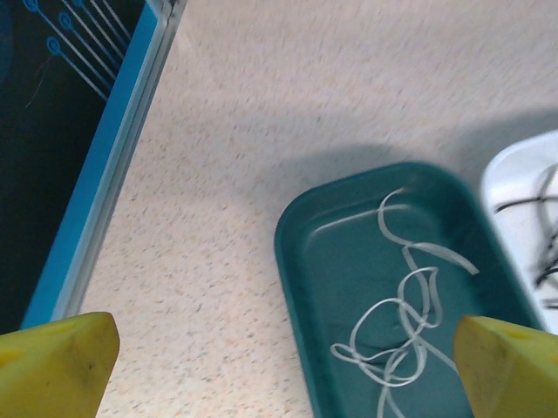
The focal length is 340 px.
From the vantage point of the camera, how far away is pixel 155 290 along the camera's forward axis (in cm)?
34.7

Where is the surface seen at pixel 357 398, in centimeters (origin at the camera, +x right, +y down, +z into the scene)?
(6.6, 15.8, 28.0)

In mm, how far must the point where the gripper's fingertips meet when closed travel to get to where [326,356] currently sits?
225

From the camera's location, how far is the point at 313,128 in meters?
0.38

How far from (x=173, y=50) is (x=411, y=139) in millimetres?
338

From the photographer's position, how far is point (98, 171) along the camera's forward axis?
0.43 meters

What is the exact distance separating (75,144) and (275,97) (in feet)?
0.84

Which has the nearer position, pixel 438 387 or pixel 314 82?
pixel 438 387

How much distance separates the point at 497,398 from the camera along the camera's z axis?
0.247 feet

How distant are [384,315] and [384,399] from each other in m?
0.07

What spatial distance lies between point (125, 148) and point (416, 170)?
35.0 centimetres

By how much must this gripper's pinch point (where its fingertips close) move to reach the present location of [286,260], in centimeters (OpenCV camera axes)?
(0.5, 0.9, 18.5)

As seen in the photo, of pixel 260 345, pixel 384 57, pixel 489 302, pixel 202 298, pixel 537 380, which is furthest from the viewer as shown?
pixel 384 57

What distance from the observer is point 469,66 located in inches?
14.91

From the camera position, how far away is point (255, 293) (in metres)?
0.33

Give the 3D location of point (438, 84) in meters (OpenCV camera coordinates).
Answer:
(0.179, -0.140, 0.377)

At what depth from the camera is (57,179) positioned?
0.40 meters

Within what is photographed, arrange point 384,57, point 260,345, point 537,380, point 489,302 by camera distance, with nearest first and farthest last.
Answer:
point 537,380 → point 489,302 → point 260,345 → point 384,57

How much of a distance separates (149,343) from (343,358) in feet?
0.61

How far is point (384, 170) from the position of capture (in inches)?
11.10

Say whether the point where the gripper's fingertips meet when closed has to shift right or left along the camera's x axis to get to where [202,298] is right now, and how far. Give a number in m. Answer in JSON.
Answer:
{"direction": "left", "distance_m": 0.077}

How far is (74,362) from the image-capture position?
0.251 feet

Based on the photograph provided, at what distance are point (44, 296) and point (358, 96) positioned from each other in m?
0.42

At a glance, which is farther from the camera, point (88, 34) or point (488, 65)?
point (88, 34)

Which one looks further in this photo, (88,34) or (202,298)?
(88,34)

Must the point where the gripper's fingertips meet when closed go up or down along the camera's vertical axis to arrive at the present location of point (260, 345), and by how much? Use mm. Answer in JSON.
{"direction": "down", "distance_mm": 92}

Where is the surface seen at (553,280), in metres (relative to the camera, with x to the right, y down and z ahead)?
(0.234, 0.062, 0.287)
